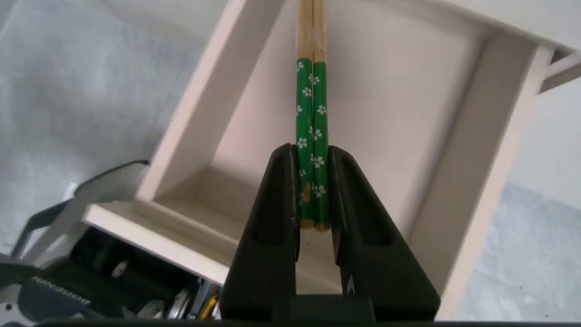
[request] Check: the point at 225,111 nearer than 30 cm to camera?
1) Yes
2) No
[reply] 2
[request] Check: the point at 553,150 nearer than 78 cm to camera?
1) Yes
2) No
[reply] 1
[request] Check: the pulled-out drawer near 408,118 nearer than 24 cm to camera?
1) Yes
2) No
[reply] 2
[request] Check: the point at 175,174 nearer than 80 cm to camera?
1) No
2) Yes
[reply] 2
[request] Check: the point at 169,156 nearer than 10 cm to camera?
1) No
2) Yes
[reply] 1
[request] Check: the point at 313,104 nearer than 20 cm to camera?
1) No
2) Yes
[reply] 2
